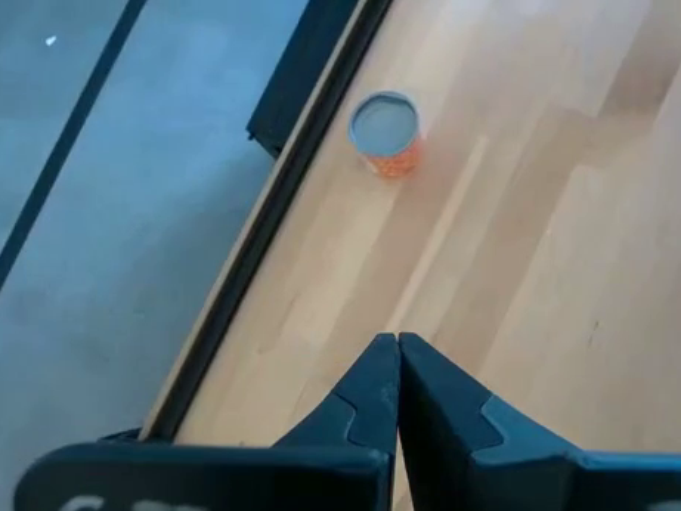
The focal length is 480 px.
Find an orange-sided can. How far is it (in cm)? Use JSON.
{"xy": [383, 124], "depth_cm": 44.0}
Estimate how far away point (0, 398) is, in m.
1.543
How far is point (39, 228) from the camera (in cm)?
162.6
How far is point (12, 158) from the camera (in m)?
1.707
